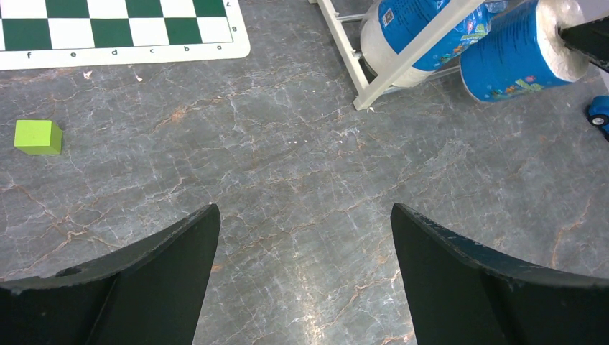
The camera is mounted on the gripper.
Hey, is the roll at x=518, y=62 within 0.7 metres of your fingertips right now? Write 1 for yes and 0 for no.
1
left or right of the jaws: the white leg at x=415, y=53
right
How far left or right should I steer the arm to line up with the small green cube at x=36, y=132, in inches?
9.3 left
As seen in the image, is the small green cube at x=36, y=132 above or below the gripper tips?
above
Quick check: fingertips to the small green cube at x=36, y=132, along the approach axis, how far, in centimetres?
12.0
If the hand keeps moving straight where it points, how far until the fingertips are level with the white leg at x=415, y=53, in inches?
8.1
